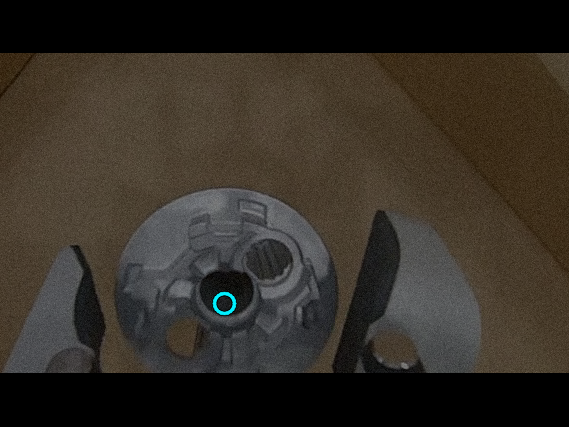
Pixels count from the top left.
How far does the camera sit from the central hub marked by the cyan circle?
11 cm

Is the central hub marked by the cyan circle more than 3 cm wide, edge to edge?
No

